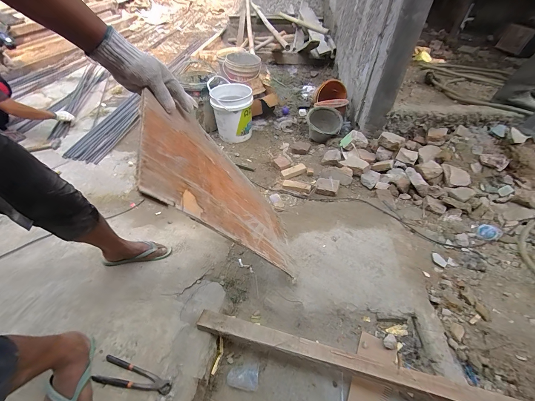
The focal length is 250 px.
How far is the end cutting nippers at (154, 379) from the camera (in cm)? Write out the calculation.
Edges: (106, 360), (172, 386)
Physical size ≈ 19.4 cm
Apparent size = √((172 − 106)² + (386 − 360)²) = 71 px
Depth = focal length × physical size ÷ apparent size = 250 × 19.4 ÷ 71 = 68.3 cm
